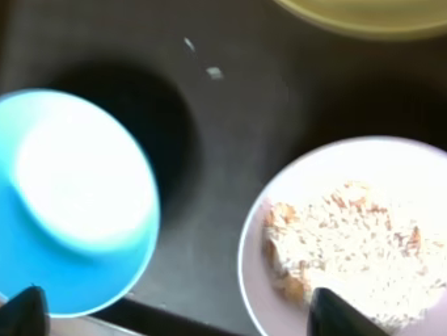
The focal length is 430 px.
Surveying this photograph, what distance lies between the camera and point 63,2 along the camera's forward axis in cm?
24.0

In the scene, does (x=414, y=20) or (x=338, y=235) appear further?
(x=338, y=235)

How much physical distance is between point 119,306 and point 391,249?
0.532 feet

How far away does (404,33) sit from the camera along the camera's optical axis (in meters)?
0.229

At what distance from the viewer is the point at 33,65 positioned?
0.808 feet

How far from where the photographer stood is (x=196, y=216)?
0.826ft

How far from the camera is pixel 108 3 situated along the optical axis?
238 millimetres

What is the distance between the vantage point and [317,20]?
0.232 m

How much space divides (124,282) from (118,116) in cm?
9.6

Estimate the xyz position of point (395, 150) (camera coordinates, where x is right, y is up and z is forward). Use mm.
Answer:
(74, 8, 195)

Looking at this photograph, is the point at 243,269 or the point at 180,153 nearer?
the point at 243,269

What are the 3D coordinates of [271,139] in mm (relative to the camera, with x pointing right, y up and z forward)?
(26, 16, 243)

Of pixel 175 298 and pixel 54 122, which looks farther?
pixel 175 298

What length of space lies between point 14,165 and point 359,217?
0.201 metres

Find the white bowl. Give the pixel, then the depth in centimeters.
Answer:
(282, 315), 23.1 centimeters

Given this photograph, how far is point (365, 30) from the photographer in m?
0.221

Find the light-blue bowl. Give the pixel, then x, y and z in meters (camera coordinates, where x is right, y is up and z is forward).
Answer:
(49, 202), at (-0.109, -0.022, 0.254)

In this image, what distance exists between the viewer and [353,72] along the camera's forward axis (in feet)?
0.770

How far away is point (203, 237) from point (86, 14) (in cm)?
14.7
